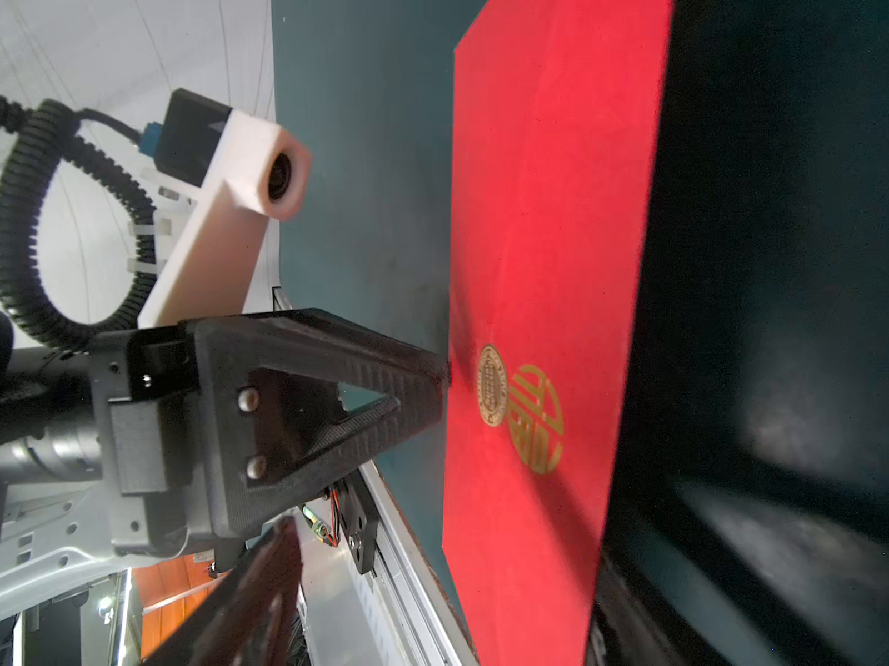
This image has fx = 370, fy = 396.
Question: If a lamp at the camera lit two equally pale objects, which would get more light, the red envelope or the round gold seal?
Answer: the red envelope

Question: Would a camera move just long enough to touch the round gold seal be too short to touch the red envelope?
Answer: no

